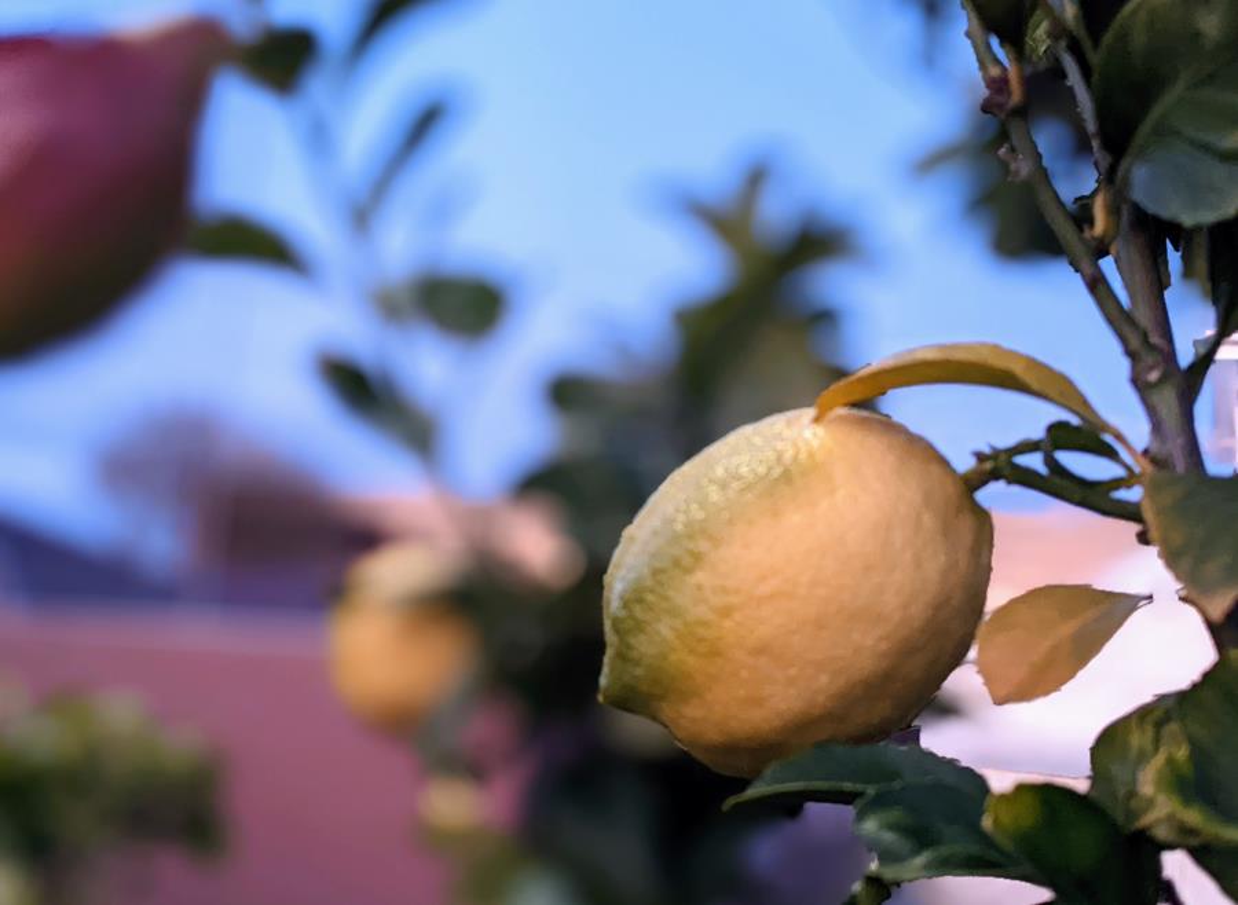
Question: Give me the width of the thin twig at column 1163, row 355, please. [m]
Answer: 0.008 metres

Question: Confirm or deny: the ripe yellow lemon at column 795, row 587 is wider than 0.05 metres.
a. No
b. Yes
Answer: b. Yes

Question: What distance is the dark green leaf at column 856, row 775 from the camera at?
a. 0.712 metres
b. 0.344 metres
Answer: b. 0.344 metres

